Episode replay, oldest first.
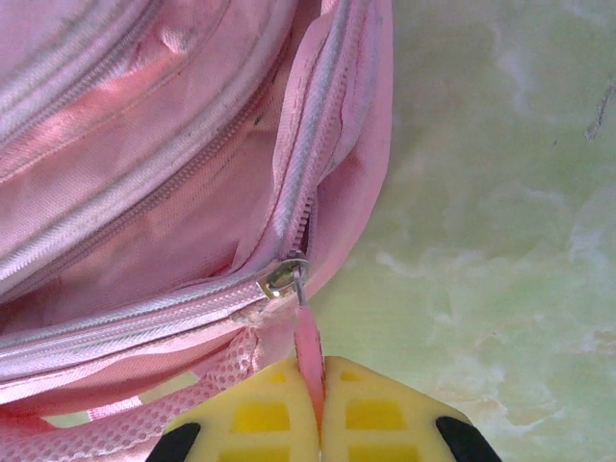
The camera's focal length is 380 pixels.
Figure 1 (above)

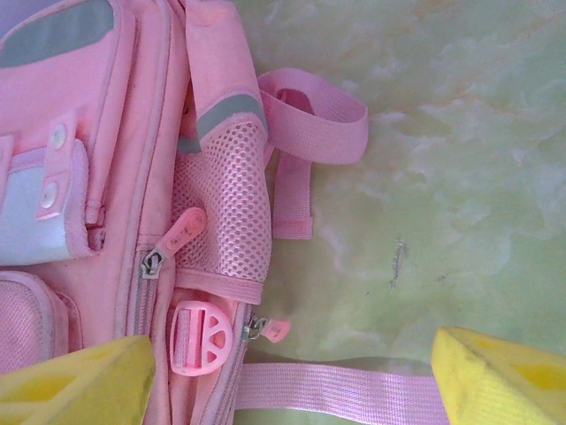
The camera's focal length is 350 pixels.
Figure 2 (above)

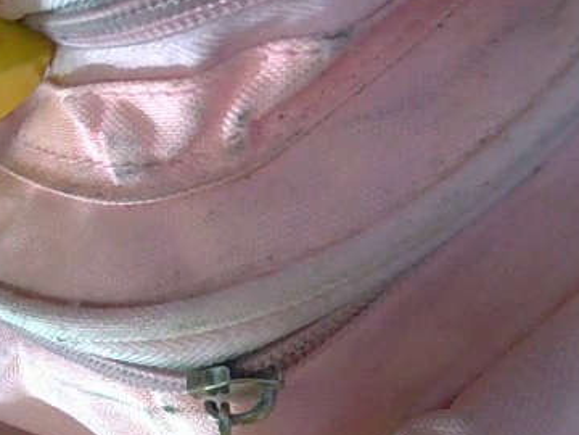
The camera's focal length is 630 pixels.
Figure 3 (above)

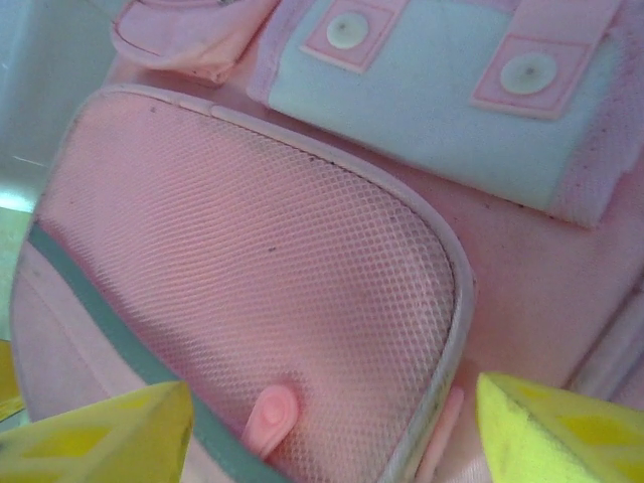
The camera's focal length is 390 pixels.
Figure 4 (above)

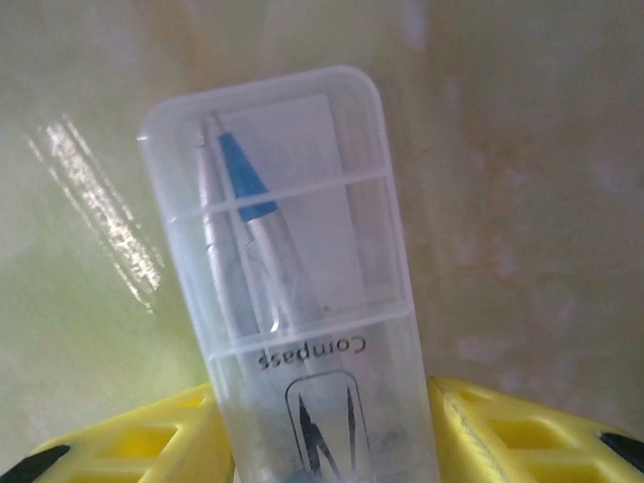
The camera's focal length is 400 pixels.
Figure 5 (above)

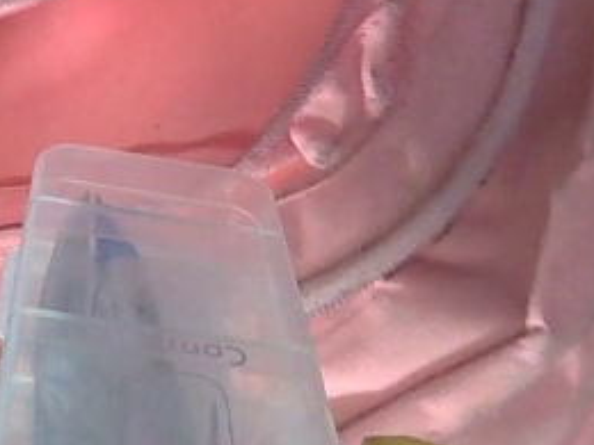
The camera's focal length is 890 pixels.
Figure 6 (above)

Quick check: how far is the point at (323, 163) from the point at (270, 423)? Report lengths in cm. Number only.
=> 9.1
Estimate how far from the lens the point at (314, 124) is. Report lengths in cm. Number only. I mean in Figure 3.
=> 10.4
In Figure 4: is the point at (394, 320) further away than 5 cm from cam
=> Yes
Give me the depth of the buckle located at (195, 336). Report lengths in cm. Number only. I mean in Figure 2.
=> 16.2
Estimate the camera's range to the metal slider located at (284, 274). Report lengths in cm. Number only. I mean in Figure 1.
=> 10.4
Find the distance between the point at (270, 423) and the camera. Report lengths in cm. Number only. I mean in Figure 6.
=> 10.6
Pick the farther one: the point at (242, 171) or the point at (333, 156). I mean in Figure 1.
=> point at (242, 171)
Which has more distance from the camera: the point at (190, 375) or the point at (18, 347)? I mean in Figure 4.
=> point at (18, 347)
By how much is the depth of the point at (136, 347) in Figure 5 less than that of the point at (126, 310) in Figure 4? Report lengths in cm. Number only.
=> 6.9
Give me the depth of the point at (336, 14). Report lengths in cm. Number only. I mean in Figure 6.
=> 19.3
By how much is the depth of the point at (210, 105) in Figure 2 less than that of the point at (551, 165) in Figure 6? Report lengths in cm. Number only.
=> 2.6
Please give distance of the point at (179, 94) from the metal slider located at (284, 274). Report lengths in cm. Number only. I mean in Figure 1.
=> 8.8
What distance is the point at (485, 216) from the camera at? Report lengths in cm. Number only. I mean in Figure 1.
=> 16.1
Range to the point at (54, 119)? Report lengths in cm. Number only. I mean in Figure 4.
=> 35.5
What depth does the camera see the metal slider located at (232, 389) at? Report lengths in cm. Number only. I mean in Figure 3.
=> 10.4
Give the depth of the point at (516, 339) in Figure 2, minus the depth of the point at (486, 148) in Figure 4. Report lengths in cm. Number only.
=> 5.9
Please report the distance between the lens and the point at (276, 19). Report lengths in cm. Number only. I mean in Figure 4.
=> 15.2
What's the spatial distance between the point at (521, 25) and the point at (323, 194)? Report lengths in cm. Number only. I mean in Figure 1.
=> 12.1
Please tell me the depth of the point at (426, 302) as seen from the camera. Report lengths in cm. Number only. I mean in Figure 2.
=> 17.9
